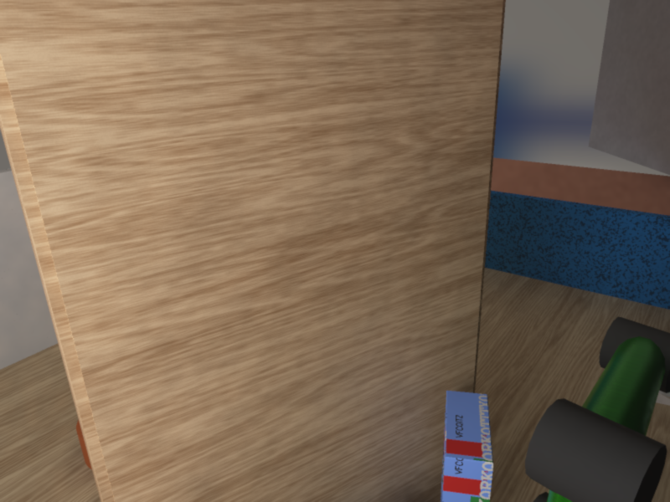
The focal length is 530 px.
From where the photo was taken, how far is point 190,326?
0.368m

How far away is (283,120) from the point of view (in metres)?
0.359

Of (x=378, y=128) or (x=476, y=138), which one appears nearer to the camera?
(x=378, y=128)

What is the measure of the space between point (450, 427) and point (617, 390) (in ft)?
0.474

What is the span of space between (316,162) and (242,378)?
0.566 ft

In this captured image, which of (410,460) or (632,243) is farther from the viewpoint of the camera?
(632,243)

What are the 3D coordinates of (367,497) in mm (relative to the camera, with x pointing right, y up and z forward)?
(32, -247, 532)

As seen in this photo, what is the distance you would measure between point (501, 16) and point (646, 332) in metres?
0.320

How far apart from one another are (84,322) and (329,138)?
204mm

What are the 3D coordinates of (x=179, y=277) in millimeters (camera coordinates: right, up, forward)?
(-103, -18, 352)

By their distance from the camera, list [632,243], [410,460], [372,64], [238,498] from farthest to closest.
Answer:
[632,243]
[410,460]
[238,498]
[372,64]

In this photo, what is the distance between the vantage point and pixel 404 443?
53.8 cm

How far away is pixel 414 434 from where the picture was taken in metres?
0.543

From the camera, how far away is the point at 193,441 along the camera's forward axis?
39.8cm

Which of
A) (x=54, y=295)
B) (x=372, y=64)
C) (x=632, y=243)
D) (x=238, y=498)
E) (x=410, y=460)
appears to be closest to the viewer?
(x=54, y=295)

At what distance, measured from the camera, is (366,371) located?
0.476m

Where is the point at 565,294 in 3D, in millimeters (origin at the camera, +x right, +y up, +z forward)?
(463, -87, 1065)

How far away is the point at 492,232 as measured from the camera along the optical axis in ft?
3.803

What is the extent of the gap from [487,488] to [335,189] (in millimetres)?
275

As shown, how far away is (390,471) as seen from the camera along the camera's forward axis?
540mm

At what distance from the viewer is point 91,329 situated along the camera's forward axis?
331mm

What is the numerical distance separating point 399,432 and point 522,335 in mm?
479

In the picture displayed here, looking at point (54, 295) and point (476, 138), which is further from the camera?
point (476, 138)
